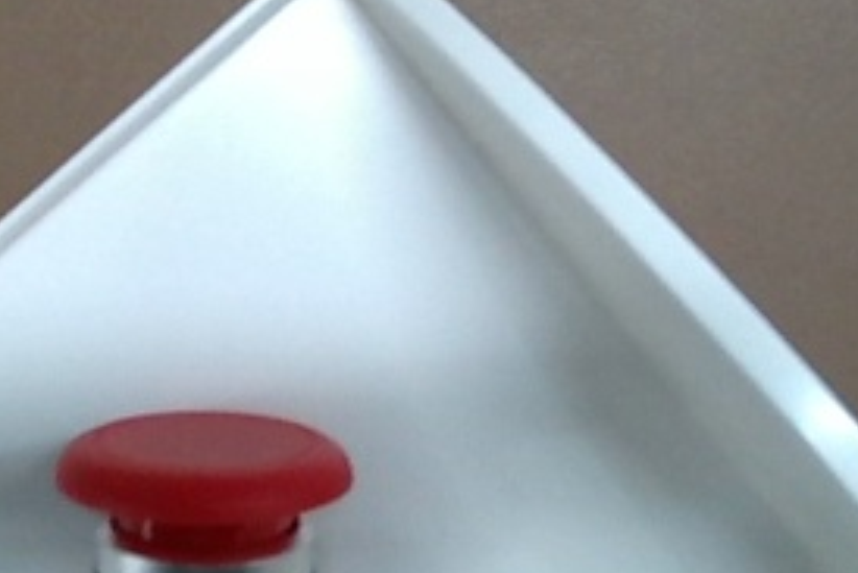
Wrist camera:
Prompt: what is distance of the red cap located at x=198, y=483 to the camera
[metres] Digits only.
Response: 0.157

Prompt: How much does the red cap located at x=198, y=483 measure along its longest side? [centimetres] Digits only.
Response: 3.9

